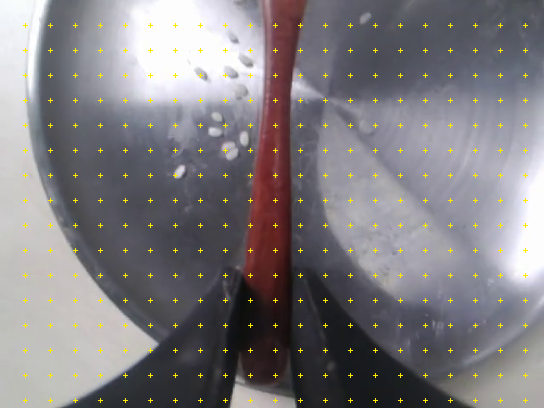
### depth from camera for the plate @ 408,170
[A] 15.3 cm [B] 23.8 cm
[A]

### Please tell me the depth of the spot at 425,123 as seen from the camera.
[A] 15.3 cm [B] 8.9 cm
[A]

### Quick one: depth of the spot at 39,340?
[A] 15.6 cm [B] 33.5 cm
[A]

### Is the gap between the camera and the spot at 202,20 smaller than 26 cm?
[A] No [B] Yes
[B]

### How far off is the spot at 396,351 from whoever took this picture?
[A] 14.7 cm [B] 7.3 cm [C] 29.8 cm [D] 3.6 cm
[A]

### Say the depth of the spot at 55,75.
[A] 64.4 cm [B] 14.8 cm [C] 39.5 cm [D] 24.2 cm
[B]

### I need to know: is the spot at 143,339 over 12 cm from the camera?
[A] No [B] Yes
[B]

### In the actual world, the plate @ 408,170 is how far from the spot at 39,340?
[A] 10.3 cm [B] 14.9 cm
[B]

